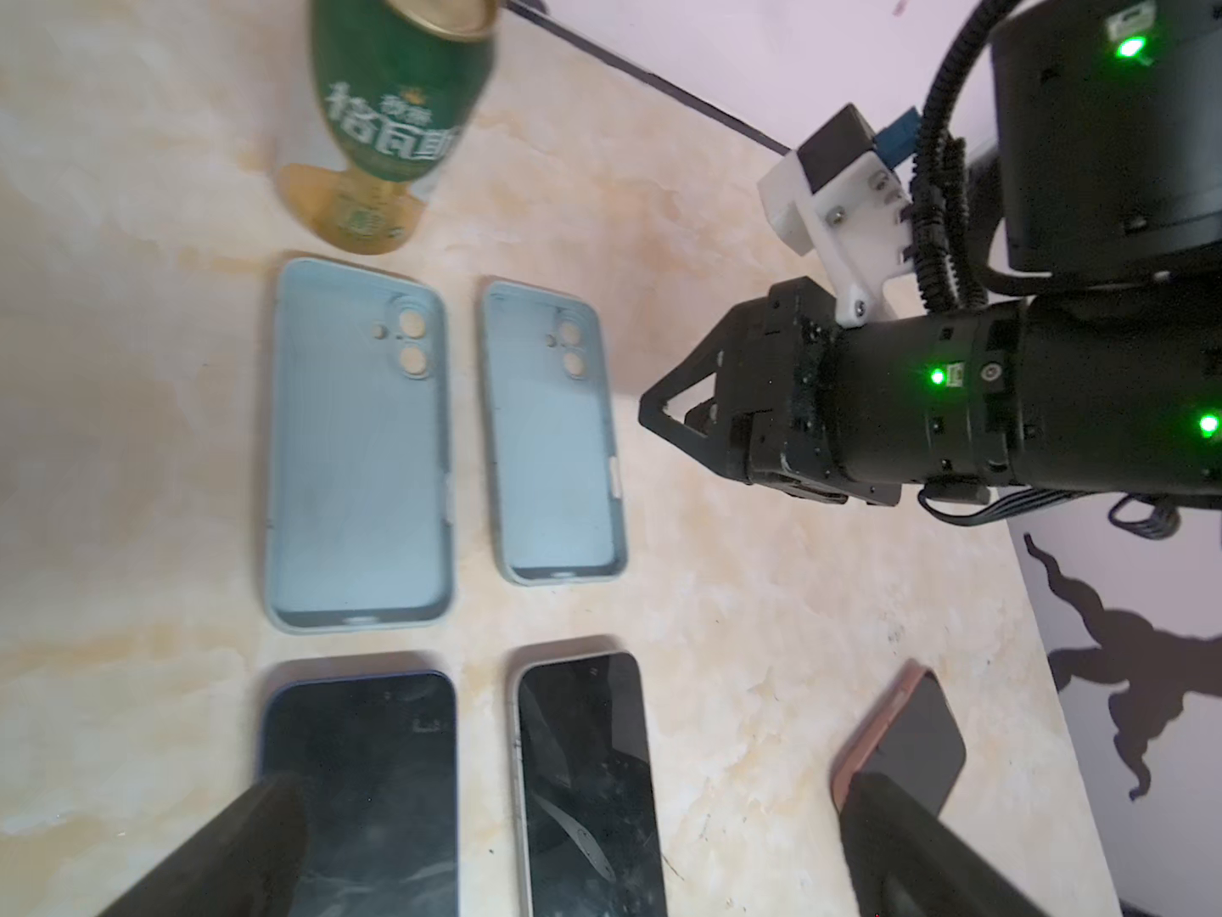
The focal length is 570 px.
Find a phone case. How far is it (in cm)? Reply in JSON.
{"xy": [361, 475], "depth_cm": 24.3}
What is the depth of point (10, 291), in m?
0.196
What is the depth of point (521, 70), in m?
0.366
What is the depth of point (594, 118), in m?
0.394
